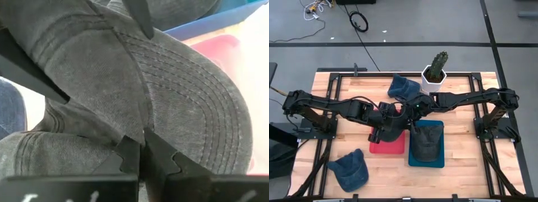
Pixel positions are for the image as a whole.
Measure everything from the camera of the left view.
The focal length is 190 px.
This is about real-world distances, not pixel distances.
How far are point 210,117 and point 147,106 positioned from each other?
0.126 ft

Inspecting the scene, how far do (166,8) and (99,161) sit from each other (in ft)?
0.646

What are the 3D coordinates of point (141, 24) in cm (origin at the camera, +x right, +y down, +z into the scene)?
(0.3, -3.7, 9.5)

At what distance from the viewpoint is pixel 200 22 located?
0.249 m

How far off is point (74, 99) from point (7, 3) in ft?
0.186

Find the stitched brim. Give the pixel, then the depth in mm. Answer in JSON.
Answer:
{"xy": [199, 103], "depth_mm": 111}

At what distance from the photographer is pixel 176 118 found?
10.8 centimetres

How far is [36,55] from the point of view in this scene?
9.4 centimetres

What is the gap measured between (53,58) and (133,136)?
5.4 cm

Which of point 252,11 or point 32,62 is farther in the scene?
point 252,11

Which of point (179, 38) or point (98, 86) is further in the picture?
point (179, 38)

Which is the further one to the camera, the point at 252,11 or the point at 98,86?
the point at 252,11

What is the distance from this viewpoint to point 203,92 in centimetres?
11.2

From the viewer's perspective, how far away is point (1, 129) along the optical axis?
30.9 cm

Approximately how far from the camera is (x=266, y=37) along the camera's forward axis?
277mm

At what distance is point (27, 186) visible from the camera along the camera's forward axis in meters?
0.033

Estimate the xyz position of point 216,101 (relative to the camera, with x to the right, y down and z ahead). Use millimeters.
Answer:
(46, 0, 113)

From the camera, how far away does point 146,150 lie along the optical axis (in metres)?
0.083
